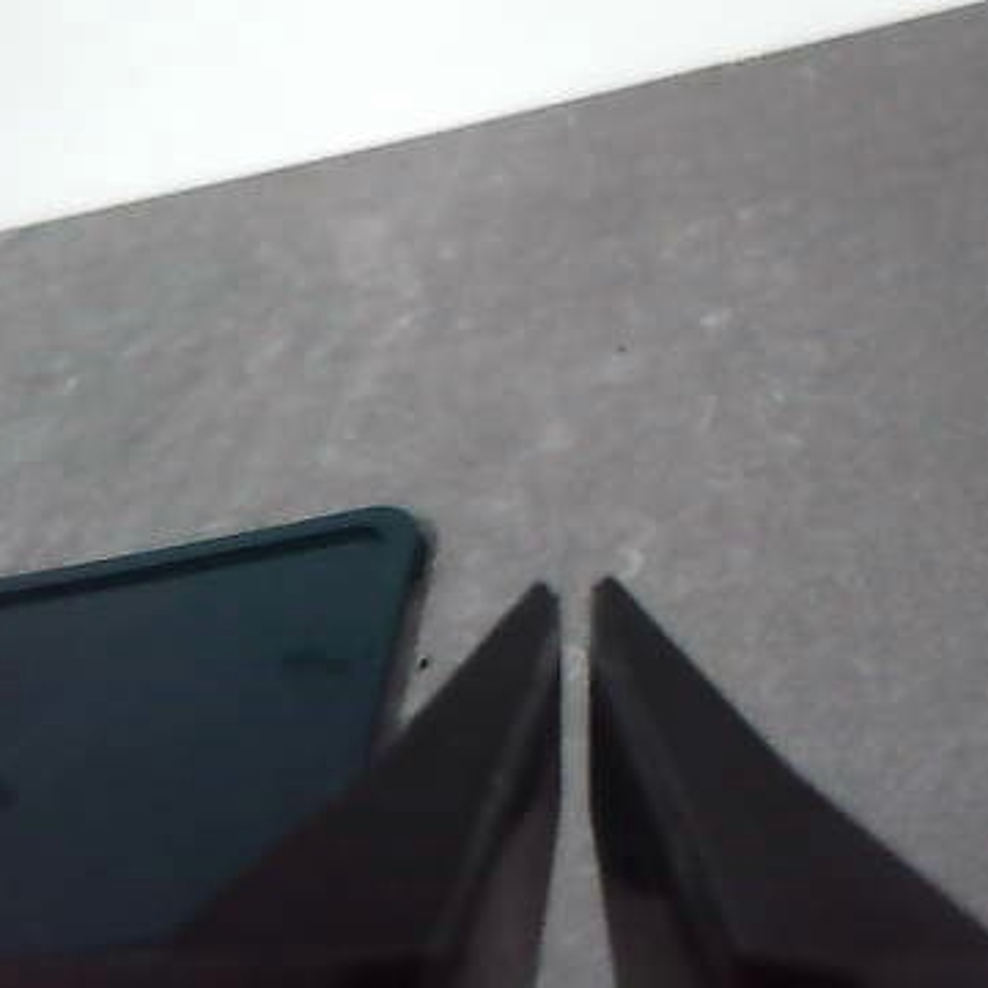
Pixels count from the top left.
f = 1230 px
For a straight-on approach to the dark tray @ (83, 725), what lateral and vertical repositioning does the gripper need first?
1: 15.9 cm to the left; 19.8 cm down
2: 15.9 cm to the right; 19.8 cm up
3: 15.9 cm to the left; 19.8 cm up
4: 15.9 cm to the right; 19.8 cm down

1: 15.9 cm to the left; 19.8 cm down

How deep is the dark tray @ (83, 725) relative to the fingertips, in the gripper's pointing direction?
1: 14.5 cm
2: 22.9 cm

2: 22.9 cm

